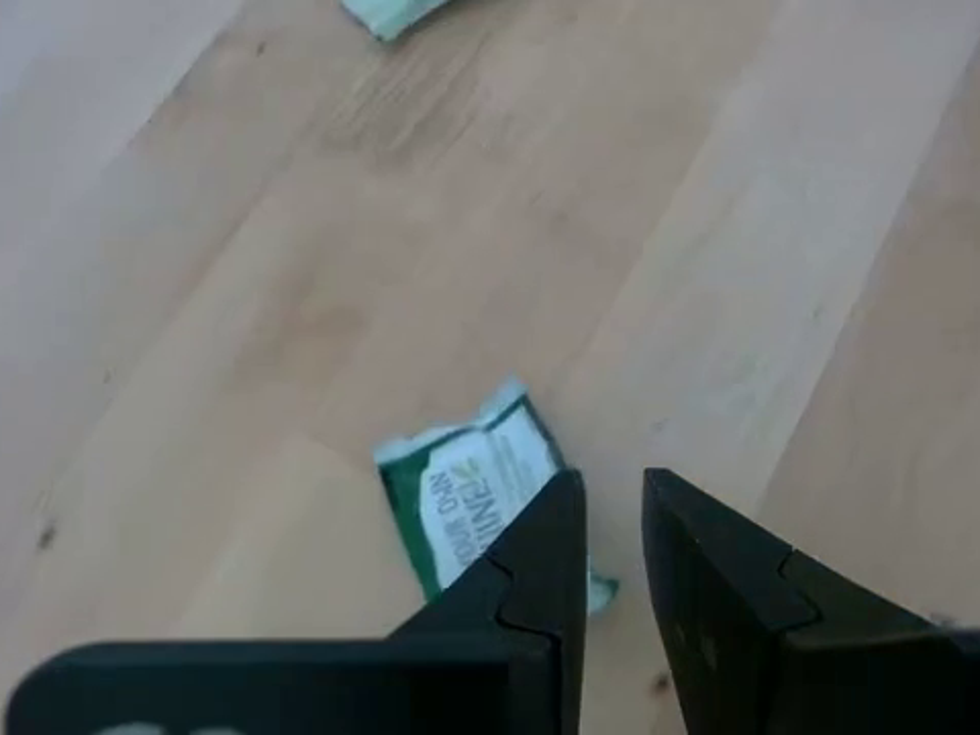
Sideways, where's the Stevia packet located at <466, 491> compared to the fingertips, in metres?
left by 0.026
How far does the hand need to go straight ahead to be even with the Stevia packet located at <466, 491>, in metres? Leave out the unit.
0.022
